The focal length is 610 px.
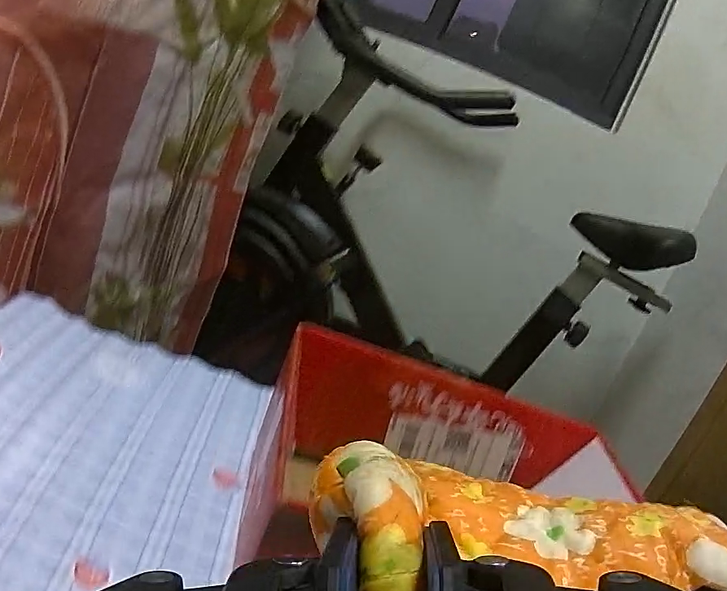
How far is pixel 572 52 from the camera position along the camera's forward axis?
138.1 centimetres

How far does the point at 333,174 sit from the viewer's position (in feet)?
4.012

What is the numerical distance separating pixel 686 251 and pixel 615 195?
37.5 centimetres

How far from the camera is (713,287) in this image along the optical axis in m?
1.067

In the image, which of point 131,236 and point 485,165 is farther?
point 485,165

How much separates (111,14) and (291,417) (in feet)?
1.627

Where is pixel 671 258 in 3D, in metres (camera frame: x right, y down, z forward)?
(0.541, -0.082, 0.985)

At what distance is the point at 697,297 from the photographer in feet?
3.703

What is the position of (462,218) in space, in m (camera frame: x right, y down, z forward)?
(0.231, -0.185, 1.420)

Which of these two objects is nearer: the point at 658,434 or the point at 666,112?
the point at 658,434

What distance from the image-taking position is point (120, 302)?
2.888 feet

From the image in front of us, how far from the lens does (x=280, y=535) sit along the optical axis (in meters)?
0.300

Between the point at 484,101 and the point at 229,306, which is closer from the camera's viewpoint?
the point at 484,101

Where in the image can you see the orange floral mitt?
[564, 531]

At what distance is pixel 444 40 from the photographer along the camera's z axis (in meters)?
1.465

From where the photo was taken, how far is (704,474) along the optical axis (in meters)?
0.807

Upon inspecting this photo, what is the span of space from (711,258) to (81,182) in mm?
1153

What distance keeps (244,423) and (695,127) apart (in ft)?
4.031
